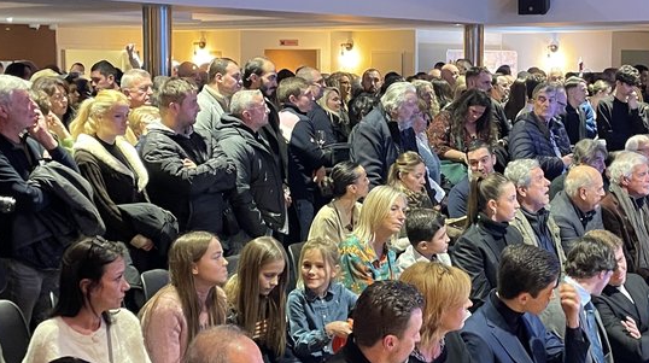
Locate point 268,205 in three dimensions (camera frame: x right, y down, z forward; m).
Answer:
(-0.31, 0.13, 5.71)

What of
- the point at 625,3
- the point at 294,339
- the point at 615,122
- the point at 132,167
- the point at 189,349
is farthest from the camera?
the point at 625,3

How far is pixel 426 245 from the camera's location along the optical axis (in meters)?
4.69

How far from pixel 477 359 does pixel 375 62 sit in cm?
1346

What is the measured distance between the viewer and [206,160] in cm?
519

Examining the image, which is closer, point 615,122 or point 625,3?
point 615,122

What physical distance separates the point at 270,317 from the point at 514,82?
223 inches

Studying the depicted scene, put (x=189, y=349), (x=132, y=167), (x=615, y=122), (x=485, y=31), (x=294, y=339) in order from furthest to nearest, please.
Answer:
(x=485, y=31) > (x=615, y=122) > (x=132, y=167) > (x=294, y=339) > (x=189, y=349)

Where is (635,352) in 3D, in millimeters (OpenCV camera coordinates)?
(1367, 754, 4436)

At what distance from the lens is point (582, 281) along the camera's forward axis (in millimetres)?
4303

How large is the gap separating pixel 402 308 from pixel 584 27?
10882 mm

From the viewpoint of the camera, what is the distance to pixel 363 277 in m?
4.62

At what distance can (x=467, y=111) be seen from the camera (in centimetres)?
753

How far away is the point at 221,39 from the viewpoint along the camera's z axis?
17935 mm

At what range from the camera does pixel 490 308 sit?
388 cm

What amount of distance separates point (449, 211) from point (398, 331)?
9.94ft

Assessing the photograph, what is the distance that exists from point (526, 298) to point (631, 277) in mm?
1315

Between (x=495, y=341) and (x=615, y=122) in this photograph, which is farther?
(x=615, y=122)

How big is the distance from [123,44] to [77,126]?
1322 centimetres

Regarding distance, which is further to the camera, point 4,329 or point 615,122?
point 615,122

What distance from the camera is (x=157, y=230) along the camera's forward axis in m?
4.75

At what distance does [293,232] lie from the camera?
21.6 ft

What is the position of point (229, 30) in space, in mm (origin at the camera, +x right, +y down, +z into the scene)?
(-1604, -2580, 17589)
